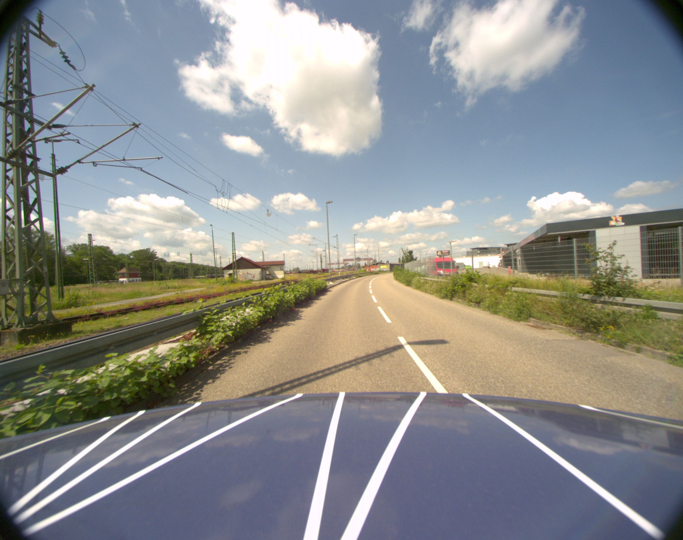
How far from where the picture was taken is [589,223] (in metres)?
14.5

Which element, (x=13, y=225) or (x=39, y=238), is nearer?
(x=13, y=225)

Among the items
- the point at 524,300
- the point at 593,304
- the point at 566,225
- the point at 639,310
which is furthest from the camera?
the point at 566,225

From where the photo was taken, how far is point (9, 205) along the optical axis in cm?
744

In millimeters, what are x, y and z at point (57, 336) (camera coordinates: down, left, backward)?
(2104, 9504, -7980)

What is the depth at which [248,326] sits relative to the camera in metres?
4.99

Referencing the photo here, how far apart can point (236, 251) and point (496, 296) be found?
6033 cm

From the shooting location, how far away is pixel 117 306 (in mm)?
18287

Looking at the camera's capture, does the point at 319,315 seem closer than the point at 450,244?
Yes

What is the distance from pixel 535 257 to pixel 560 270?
113 cm

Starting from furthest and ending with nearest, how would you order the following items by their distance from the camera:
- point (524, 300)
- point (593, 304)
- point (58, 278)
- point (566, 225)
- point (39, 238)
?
1. point (58, 278)
2. point (566, 225)
3. point (39, 238)
4. point (524, 300)
5. point (593, 304)

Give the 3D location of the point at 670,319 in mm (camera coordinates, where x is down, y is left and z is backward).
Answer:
(792, -5534, -4048)

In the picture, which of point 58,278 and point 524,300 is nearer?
point 524,300

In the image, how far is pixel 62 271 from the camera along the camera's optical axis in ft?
60.2

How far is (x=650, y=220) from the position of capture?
1322 centimetres

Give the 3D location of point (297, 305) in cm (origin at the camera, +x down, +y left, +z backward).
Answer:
(134, 188, -994)

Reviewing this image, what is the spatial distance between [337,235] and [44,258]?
3159cm

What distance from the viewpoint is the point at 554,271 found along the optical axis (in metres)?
10.4

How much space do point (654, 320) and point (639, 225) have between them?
48.4ft

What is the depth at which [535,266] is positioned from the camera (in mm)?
11124

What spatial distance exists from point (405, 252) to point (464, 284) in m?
44.5

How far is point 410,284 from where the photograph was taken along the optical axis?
20.1 m

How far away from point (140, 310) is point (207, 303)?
368 centimetres
